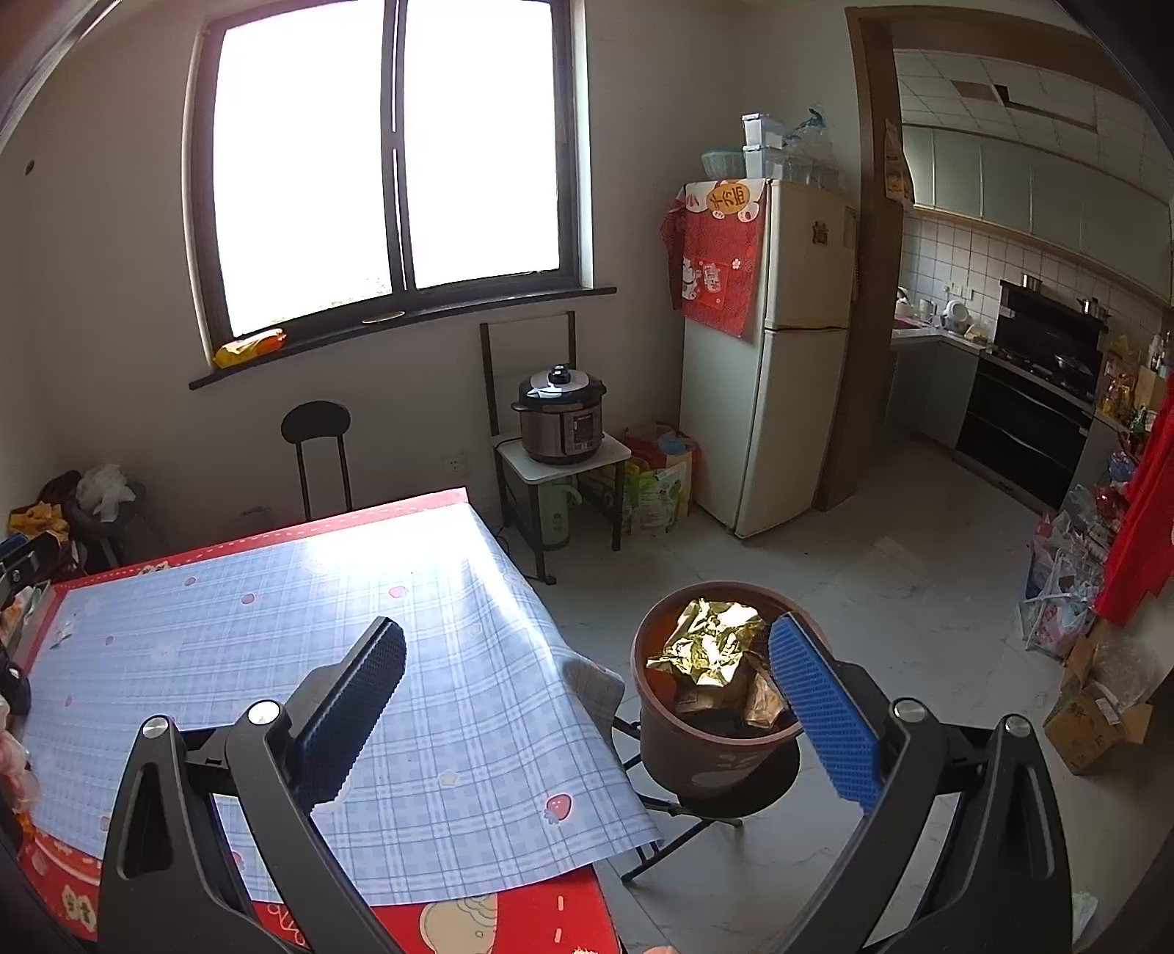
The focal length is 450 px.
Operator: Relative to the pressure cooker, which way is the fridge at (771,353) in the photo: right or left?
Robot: right
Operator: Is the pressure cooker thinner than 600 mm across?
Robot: Yes
